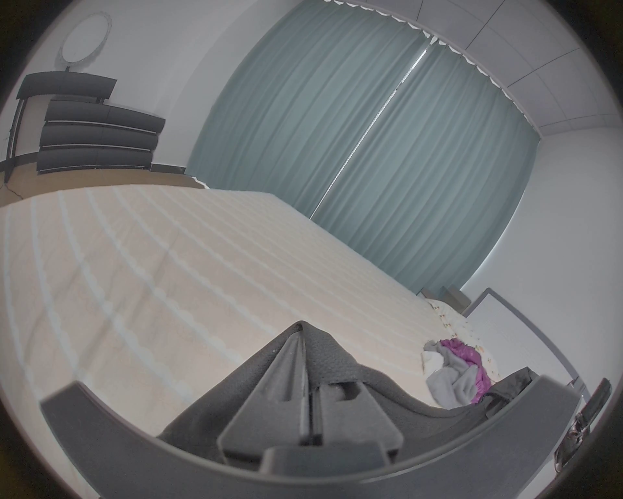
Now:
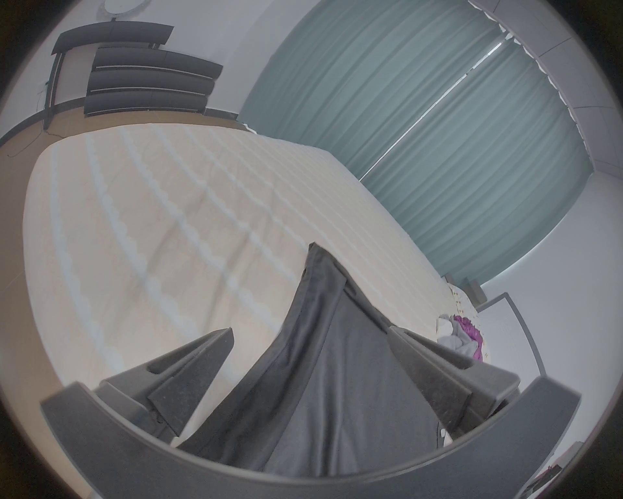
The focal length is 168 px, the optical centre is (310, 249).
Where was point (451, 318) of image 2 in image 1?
[438, 345]
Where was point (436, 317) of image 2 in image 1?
[421, 350]
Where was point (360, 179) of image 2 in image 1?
[311, 217]
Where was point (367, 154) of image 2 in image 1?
[314, 189]
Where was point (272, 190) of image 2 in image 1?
[165, 252]
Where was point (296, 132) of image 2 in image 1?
[241, 179]
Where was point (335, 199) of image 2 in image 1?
[265, 245]
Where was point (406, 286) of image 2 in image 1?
[371, 329]
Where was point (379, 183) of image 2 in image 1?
[331, 216]
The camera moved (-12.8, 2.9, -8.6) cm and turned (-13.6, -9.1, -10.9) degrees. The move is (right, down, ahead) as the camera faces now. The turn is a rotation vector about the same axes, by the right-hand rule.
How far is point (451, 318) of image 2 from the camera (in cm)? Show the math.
Match in image 1: (438, 345)
Lens distortion: too large to triangulate
Depth ≈ 56.1 cm
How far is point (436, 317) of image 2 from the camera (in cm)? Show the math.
Match in image 1: (421, 350)
Lens distortion: too large to triangulate
Depth ≈ 56.9 cm
